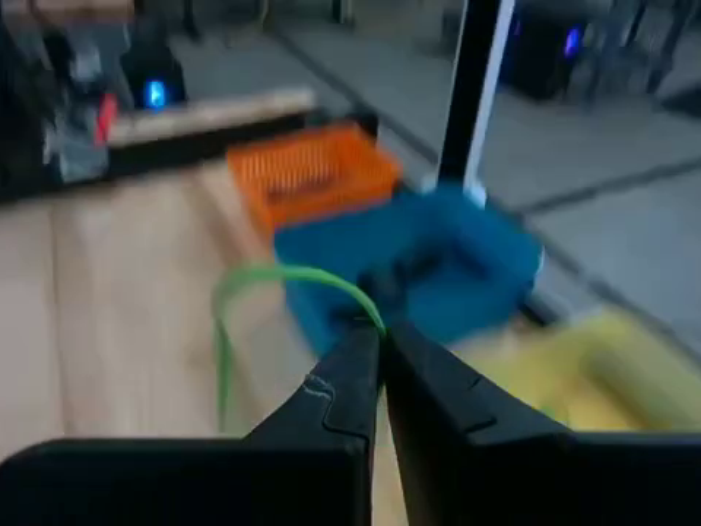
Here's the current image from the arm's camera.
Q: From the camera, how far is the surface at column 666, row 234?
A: about 195.8 cm
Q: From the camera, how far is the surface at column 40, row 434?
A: about 30.1 cm
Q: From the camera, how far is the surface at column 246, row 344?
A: about 36.5 cm
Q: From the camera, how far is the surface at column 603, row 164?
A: about 242.4 cm
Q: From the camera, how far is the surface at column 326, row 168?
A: about 55.1 cm
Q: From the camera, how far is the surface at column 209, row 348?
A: about 36.2 cm
